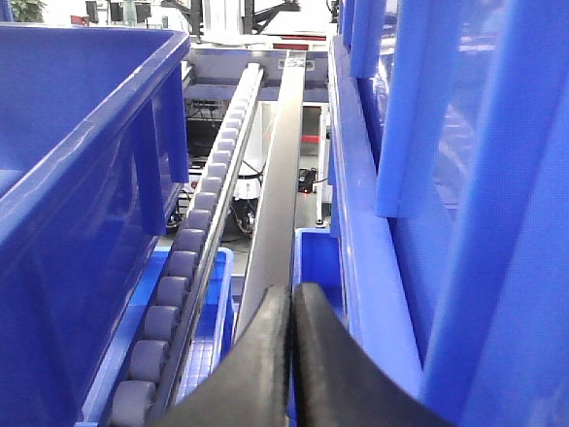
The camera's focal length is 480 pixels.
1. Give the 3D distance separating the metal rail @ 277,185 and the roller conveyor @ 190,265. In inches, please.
8.6
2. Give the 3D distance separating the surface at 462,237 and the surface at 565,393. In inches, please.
1.7
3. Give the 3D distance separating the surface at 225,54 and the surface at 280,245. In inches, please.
25.1
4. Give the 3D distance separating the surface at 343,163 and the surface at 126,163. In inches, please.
7.3
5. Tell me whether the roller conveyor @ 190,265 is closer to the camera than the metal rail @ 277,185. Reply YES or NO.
YES
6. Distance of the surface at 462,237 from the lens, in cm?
10.8
